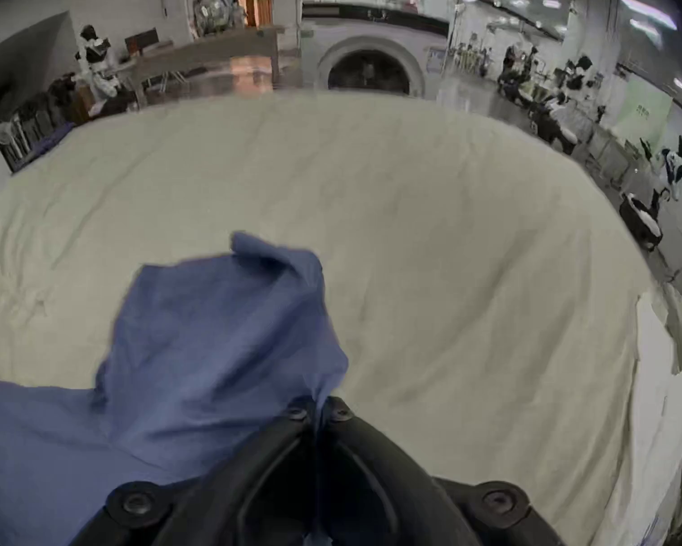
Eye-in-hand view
**hey which is further back, pixel [325, 376] or pixel [200, 86]**
Pixel [200, 86]

**depth of pixel [113, 300]**
~6.4 inches

**Pixel [401, 214] closer than 6 inches to the lens? Yes or no?**
No

**Pixel [182, 463] closer than 8 inches to the lens? Yes or no?**
Yes

**Of pixel [146, 268] and pixel [410, 198], which is a longer way from the camera?**
Pixel [410, 198]

**Pixel [113, 300] is how far from pixel [401, 214]?**
~11.0 inches

